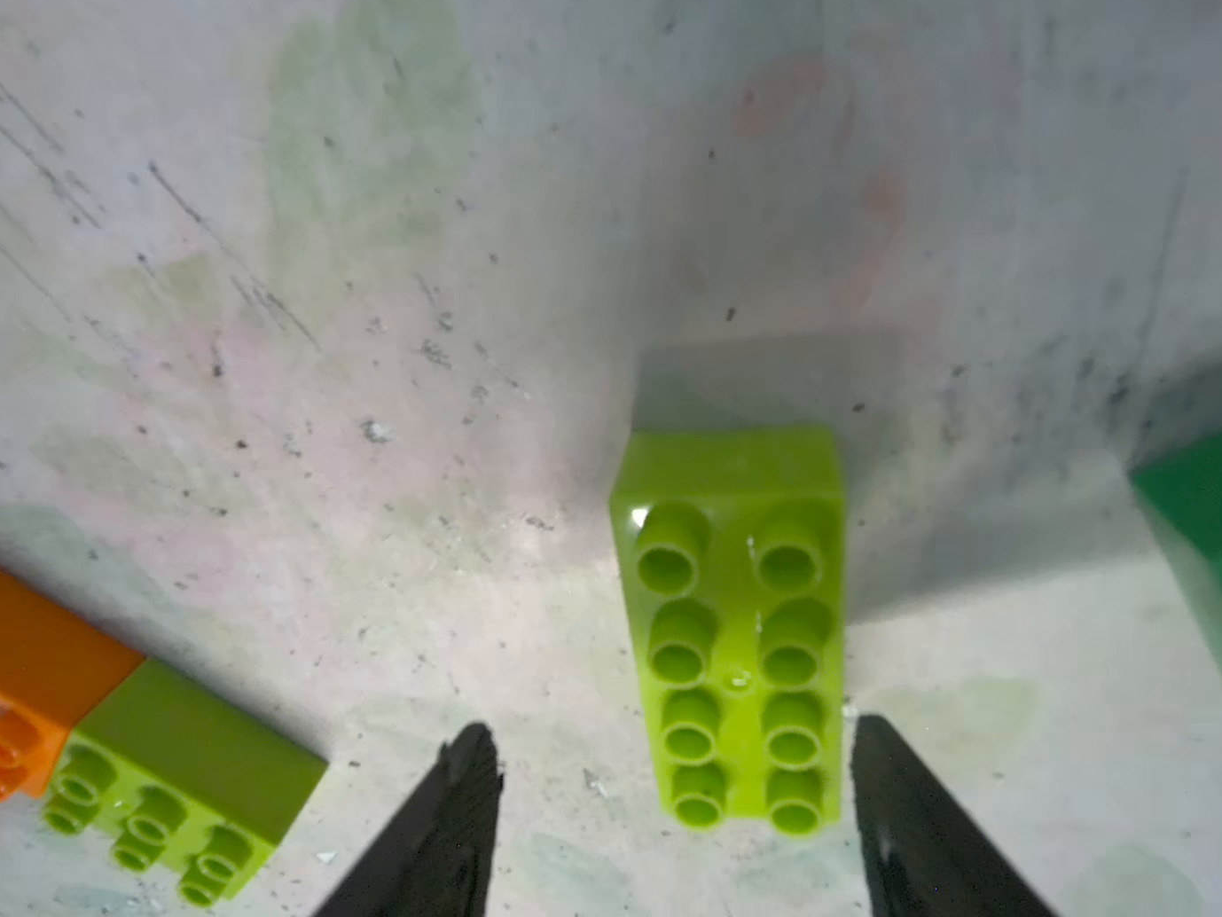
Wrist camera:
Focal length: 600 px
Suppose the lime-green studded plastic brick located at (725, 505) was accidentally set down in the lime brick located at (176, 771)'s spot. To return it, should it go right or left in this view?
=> right
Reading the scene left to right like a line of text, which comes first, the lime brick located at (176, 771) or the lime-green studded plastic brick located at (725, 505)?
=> the lime brick
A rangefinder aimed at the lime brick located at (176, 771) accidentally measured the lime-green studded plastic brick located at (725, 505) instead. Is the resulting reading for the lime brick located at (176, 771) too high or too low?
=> too low
